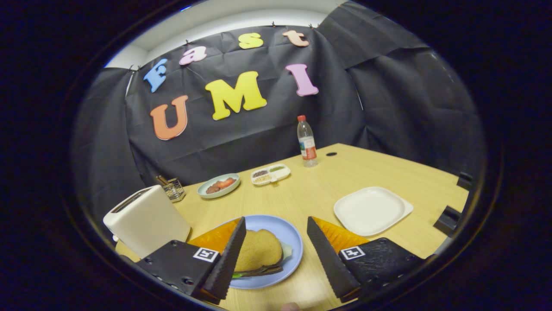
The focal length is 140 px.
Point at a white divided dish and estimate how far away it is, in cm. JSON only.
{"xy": [277, 175], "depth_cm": 54.4}
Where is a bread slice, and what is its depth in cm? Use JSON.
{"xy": [261, 255], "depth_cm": 15.1}
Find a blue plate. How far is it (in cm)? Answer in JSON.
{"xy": [257, 221], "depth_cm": 26.8}
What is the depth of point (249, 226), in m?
0.26
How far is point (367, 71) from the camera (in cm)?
64.3
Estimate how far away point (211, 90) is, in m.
0.74
